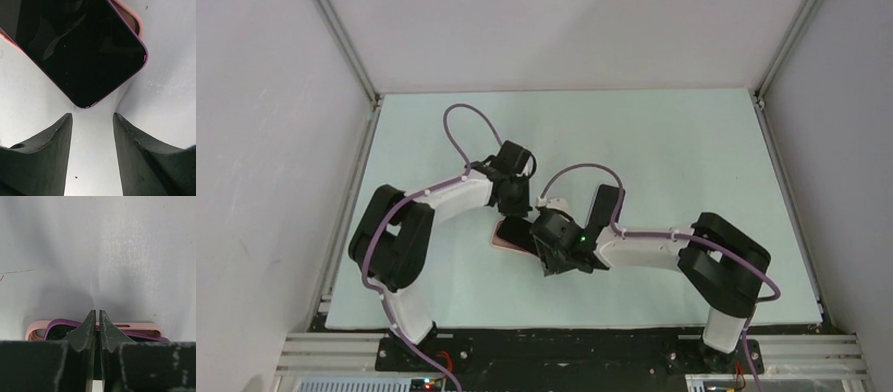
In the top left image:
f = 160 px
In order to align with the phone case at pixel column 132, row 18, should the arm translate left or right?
In this image, the phone case at pixel column 132, row 18 sits on the gripper's right.
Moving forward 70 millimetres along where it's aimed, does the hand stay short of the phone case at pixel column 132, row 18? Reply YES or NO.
NO
